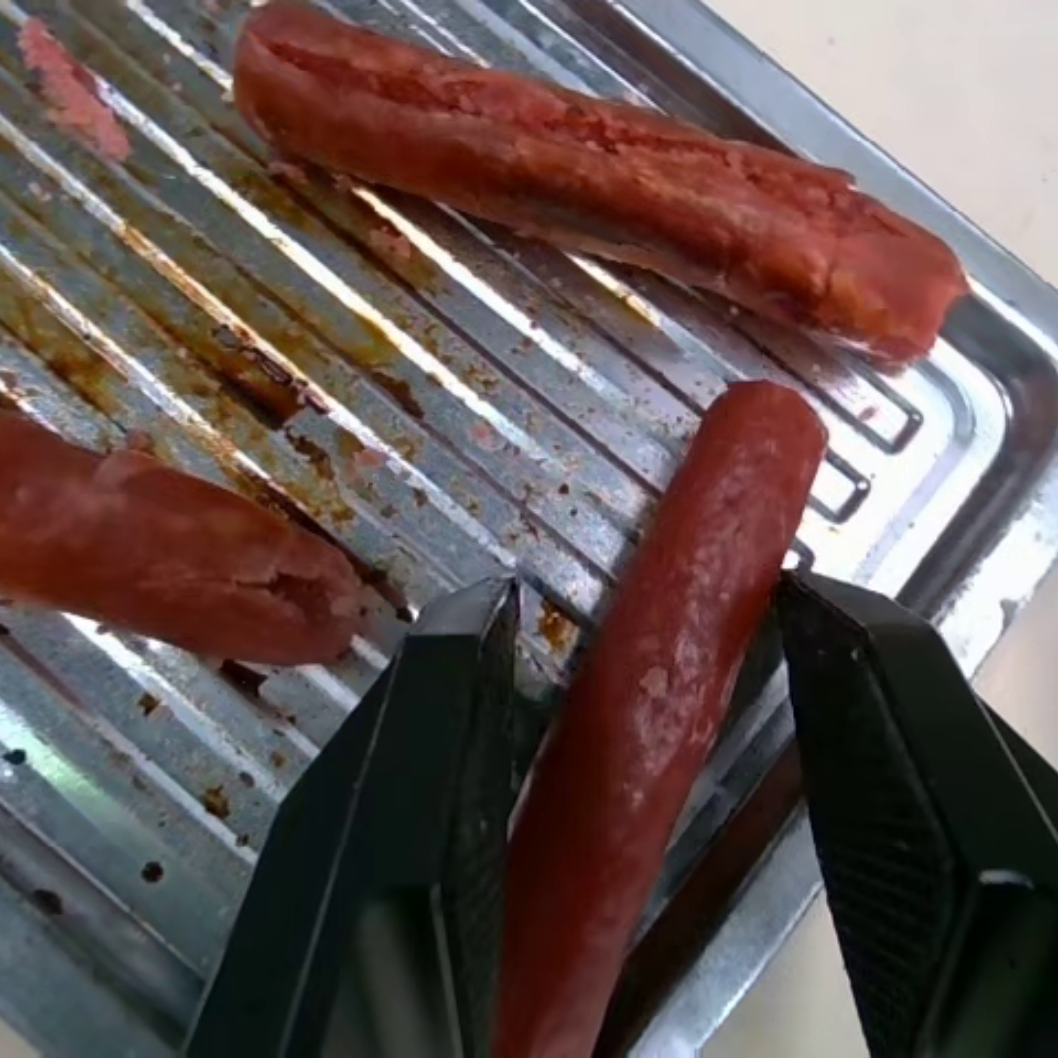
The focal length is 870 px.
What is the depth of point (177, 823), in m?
0.101
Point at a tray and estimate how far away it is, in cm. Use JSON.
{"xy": [448, 391], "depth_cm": 12.0}
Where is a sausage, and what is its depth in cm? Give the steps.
Position in the image: (746, 221)
Edge pixels: (237, 50), (954, 297)
Apparent span = √((954 - 237)² + (297 - 50)²) = 758 px
Actual span ≈ 10.1 cm
Depth = focal length × actual span / apparent span = 870 × 10.1 / 758 = 11.6 cm
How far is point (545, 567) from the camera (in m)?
0.115
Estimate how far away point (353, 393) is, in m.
0.118
